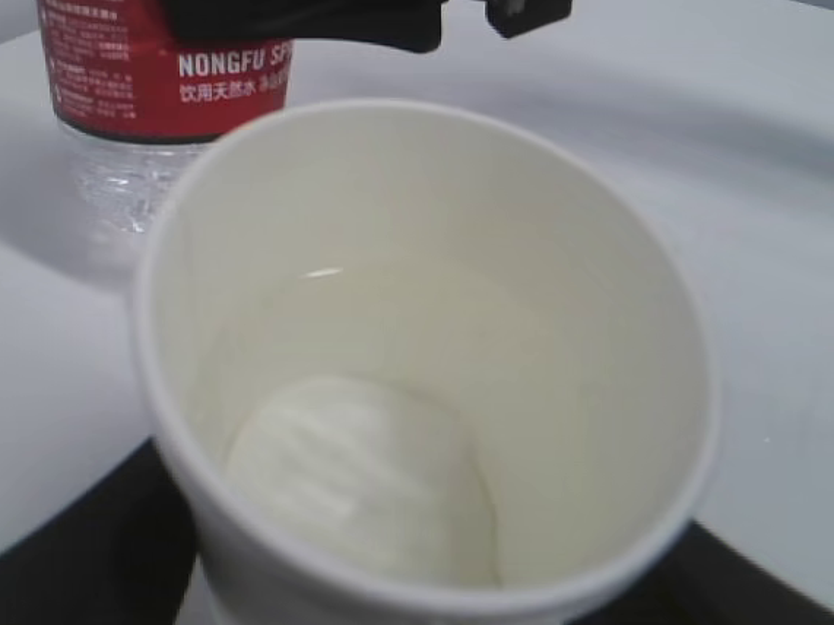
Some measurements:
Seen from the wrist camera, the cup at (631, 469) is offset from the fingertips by 0.030 m right.
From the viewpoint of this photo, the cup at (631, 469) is 0.088 m away.
